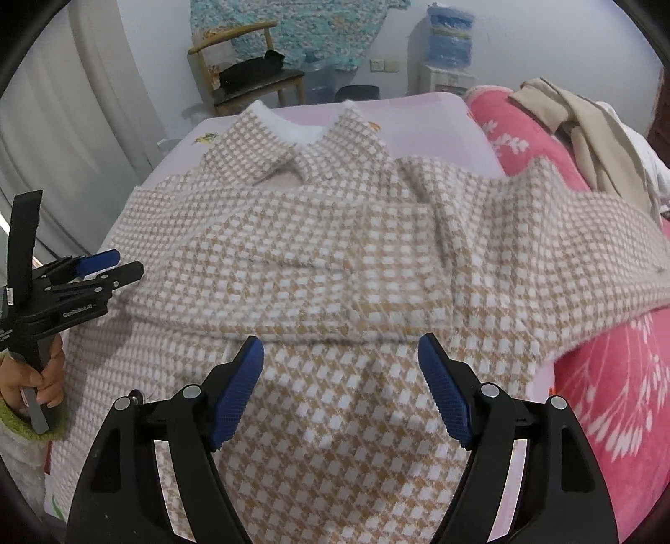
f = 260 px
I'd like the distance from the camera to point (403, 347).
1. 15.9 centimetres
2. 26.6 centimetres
1. 15.9 centimetres
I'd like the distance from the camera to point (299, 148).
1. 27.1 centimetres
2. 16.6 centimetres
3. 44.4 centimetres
1. 27.1 centimetres
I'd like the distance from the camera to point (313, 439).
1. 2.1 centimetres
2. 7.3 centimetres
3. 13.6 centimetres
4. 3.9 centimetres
3. 13.6 centimetres
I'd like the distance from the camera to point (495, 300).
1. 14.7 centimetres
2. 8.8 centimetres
1. 14.7 centimetres
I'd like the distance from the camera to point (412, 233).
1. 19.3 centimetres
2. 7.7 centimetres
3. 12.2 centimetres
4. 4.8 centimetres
1. 19.3 centimetres
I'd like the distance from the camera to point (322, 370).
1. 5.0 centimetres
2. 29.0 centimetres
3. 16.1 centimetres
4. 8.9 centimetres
3. 16.1 centimetres
